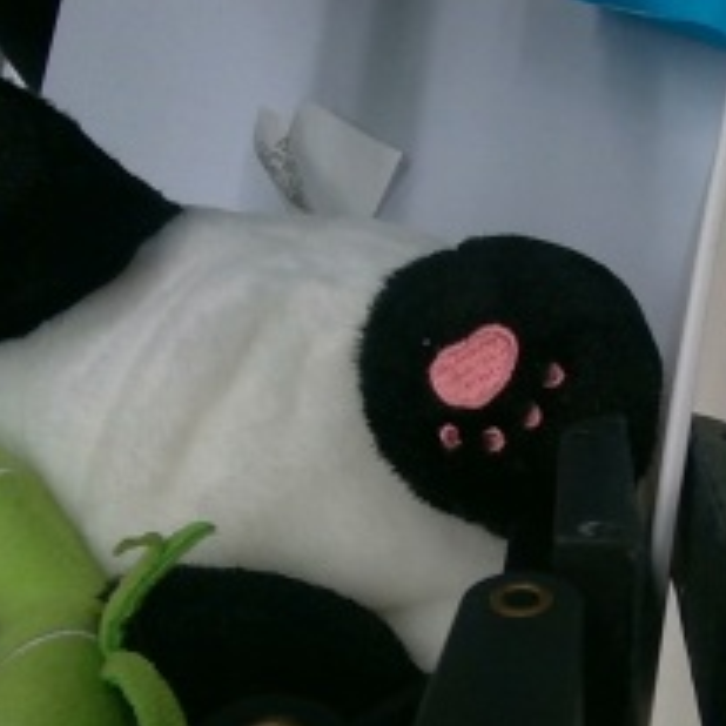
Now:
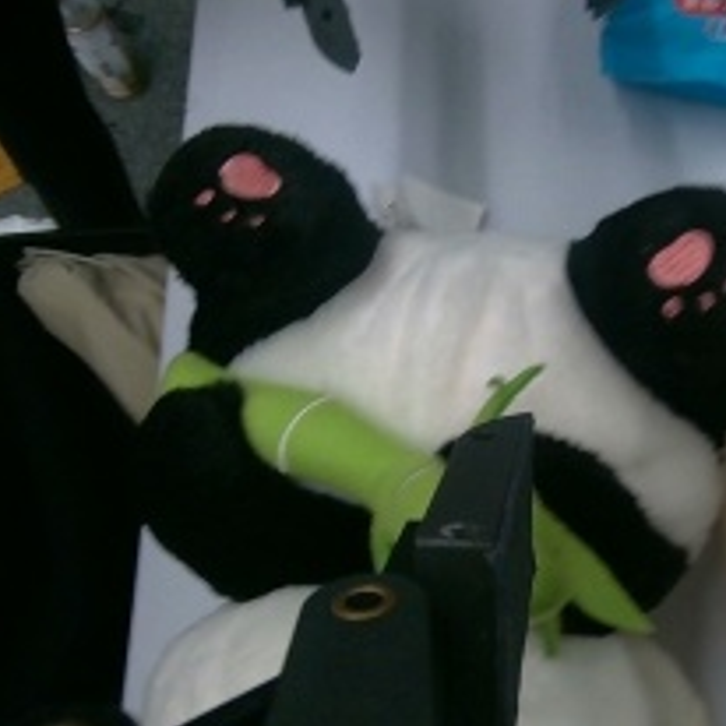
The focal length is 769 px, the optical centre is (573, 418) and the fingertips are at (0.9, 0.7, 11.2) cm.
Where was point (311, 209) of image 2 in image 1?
out of view
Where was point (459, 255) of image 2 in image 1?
[237, 275]
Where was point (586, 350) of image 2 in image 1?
[365, 450]
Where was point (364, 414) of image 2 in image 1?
[47, 500]
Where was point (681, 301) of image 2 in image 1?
[462, 432]
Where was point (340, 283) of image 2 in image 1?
[77, 292]
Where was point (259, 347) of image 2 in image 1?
out of view
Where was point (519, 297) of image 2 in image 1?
[298, 353]
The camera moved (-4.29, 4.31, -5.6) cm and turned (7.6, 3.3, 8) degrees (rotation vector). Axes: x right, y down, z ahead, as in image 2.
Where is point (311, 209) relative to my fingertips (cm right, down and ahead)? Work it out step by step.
Match in image 1: out of view, so can't triangulate
Depth ≈ 17.5 cm
Right of the camera = (x - centre x) · depth / focal length = (311 - 573) · 17.5 / 769 = -6.0 cm
Down from the camera = (y - centre y) · depth / focal length = (209 - 418) · 17.5 / 769 = -4.8 cm
From the fingertips = (right, down, depth) - fingertips = (-6.0, -4.8, 17.5) - (0.9, 0.7, 11.2) = (-6.9, -5.5, 6.3) cm
Would the fingertips close on that exact spot? no
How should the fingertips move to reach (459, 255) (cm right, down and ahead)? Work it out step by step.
Match in image 1: (237, 275)
Lens distortion: small
Without the rotation = (237, 275) rotated by (-7.6, -3.3, -8) degrees = (177, 428)
Parallax in x = 177 - 459 = -282 px
Pixels from centre = 177 - 573 = -396 px
Depth = (focal length · move right - pixels from centre · move ahead) / parallax = (769 · (-4.29) - (-396) · (-5.6)) / (-282) = (-3299.01 - 2217.6) / (-282) = -5516.61 / (-282) = 19.6 cm
Right of the camera = (x - centre x) · depth / focal length = (459 - 573) · 19.6 / 769 = -2.9 cm
Down from the camera = (y - centre y) · depth / focal length = (255 - 418) · 19.6 / 769 = -4.2 cm
From the fingertips = (right, down, depth) - fingertips = (-2.9, -4.2, 19.6) - (0.9, 0.7, 11.2) = (-3.8, -4.9, 8.4) cm
Would the fingertips close on that exact spot? no
